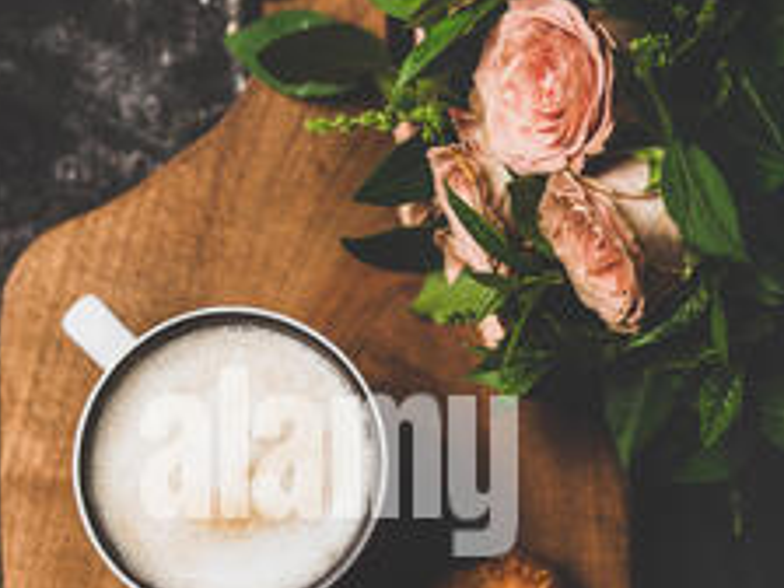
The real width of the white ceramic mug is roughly 9.2cm.
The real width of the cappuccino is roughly 8.7cm.
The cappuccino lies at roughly 52.6cm from the camera.
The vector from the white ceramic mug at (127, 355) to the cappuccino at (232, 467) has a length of 4.5cm.
